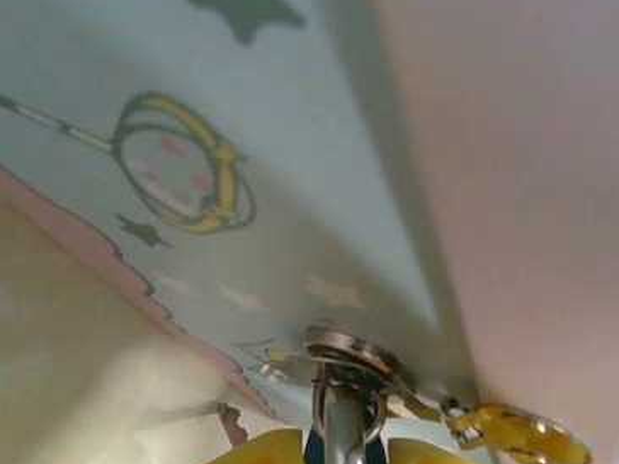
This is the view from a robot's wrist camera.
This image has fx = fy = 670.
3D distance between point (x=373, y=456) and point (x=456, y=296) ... 2.9 centimetres
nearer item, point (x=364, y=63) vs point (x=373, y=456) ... Point (x=364, y=63)
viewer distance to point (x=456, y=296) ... 6.6 centimetres
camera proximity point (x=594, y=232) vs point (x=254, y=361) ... Point (x=594, y=232)
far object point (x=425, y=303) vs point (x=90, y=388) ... Point (x=90, y=388)
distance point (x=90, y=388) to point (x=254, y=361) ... 2.7 centimetres
